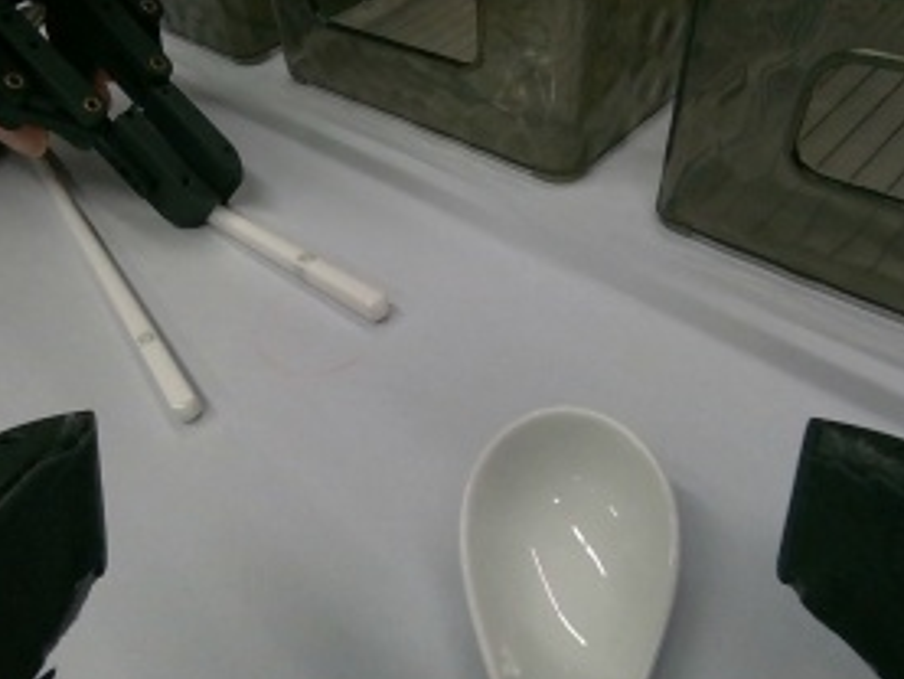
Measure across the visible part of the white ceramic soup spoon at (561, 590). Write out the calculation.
Real span ≈ 3.9 cm
Edges: (465, 590), (673, 590)
Span in pixels = 673 - 465 = 208 px
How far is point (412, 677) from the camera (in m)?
0.142
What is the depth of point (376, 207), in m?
0.242
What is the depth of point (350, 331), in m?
0.207
